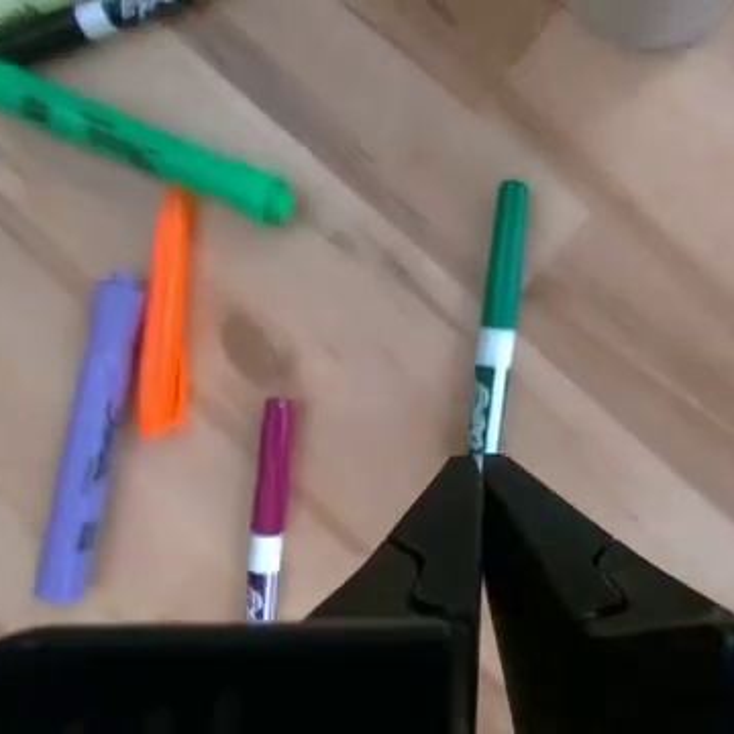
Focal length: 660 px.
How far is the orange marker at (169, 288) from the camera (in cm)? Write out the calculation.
Physical size ≈ 8.7 cm
Endpoints: (160, 436), (176, 188)
Apparent size = √((176 - 160)² + (436 - 188)²) = 249 px
Distance = focal length × physical size / apparent size = 660 × 8.7 / 249 = 23.1 cm
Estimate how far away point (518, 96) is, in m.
0.211
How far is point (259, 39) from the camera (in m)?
0.227
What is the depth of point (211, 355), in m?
0.237
